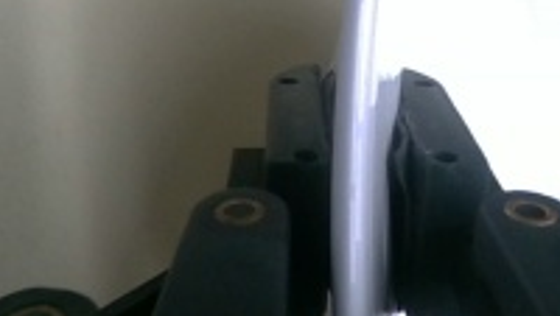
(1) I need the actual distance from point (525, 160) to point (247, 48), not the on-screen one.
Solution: approx. 104 millimeters
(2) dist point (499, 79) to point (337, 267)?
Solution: approx. 146 millimeters
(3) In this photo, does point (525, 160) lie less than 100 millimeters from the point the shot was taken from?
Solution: no
